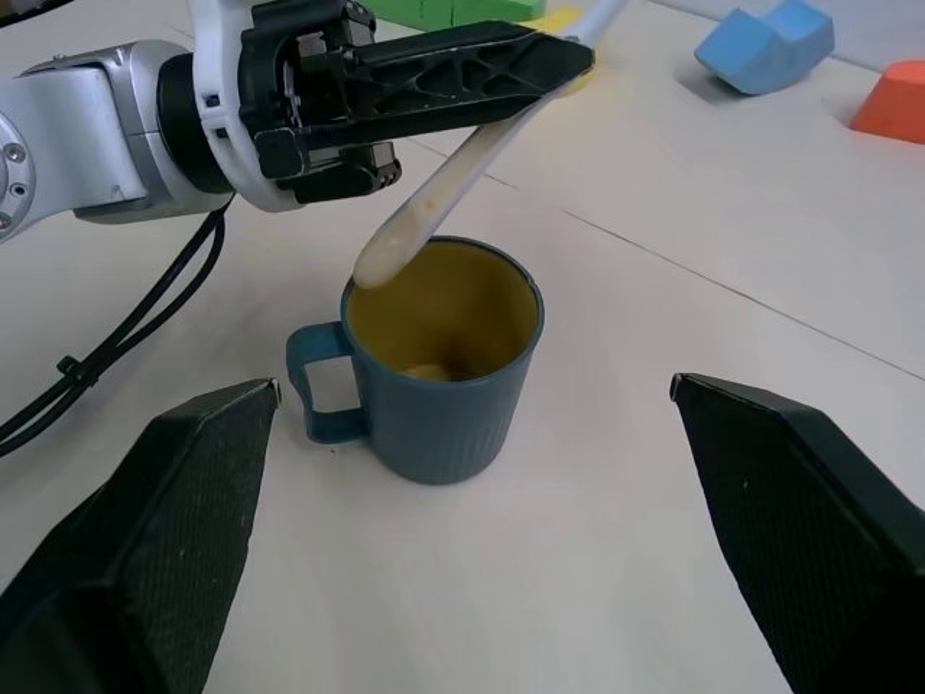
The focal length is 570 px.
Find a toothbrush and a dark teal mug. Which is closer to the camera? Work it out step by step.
Toothbrush: at (422, 213), depth ≈ 18.5 cm
Dark teal mug: at (441, 340), depth ≈ 27.8 cm
Depths: 18.5 < 27.8
Answer: toothbrush
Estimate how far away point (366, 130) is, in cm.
17.4
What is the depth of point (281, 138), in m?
0.17
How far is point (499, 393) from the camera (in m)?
0.21
